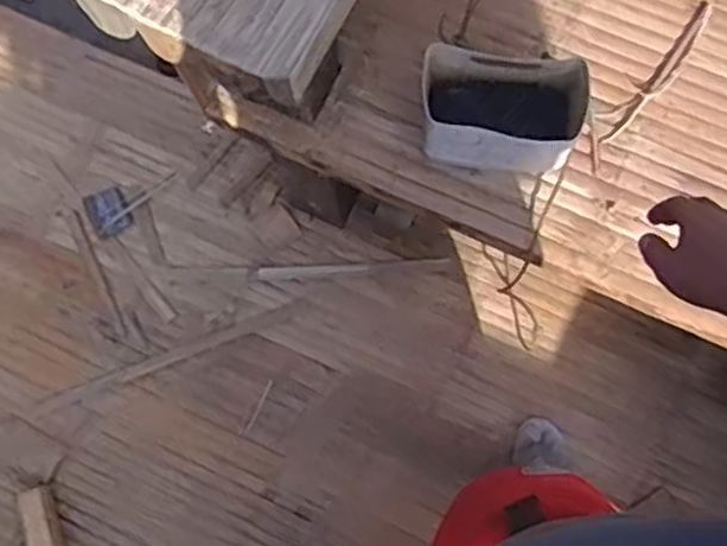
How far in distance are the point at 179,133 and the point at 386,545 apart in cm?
87.1

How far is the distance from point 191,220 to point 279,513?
56.7cm

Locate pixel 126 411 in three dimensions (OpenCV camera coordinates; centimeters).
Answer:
(-42.8, 24.9, 143.3)

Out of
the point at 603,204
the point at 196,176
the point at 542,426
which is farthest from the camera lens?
the point at 196,176

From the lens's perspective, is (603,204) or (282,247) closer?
(603,204)

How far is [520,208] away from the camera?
1023 mm

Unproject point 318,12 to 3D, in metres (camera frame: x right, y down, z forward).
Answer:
(-0.046, -0.264, 0.804)

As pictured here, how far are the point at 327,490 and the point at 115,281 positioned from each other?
55.3cm

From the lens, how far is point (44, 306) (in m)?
1.485

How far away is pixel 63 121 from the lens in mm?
1570

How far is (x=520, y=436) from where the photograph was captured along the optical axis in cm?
133.6

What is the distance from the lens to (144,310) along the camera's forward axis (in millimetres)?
1475

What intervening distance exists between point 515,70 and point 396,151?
18.2 centimetres

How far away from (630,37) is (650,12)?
0.157ft

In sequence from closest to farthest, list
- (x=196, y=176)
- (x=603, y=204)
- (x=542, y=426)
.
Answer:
(x=603, y=204) → (x=542, y=426) → (x=196, y=176)

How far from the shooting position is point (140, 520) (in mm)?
1384

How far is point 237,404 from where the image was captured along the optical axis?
56.11 inches

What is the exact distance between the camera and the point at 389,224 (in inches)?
58.80

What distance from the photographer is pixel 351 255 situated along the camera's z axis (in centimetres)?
149.3

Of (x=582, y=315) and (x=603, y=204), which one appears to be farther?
(x=582, y=315)

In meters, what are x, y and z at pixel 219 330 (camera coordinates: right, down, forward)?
(-0.265, 0.106, 1.463)

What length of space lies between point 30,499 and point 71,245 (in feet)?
1.523

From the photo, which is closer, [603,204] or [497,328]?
[603,204]
